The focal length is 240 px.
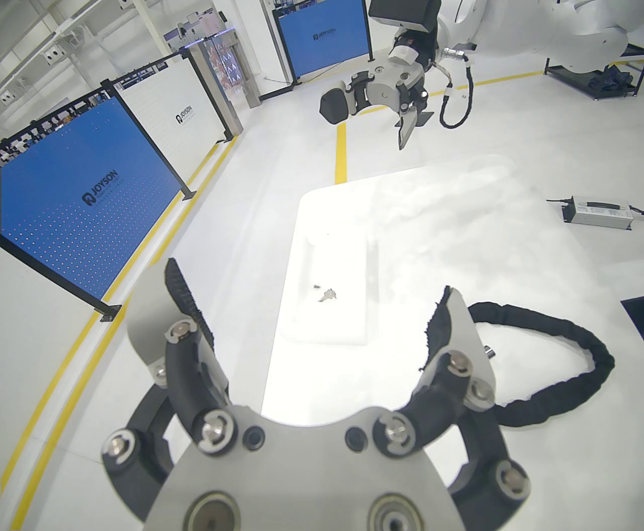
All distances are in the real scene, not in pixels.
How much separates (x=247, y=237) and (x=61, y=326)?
1.400m

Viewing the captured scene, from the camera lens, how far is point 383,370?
394 mm

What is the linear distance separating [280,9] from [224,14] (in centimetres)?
94.0

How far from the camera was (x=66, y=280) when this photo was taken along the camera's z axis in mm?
1557

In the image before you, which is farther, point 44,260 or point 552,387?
point 44,260

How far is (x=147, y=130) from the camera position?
7.432 feet

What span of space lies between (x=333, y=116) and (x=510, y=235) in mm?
431

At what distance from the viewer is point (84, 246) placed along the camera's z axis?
1689 millimetres

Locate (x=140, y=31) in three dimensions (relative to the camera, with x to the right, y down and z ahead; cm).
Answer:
(-286.4, -405.9, 368.6)

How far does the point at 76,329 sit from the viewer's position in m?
1.605

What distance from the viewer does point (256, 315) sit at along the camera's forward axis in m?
1.359

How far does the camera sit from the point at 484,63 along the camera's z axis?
2.667 meters

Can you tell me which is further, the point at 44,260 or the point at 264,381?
the point at 44,260

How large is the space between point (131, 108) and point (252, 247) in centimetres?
181.3

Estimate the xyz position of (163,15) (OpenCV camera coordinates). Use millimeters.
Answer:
(-2517, -4402, 3738)

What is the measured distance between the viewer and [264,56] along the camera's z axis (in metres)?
4.123

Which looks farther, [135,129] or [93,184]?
[135,129]
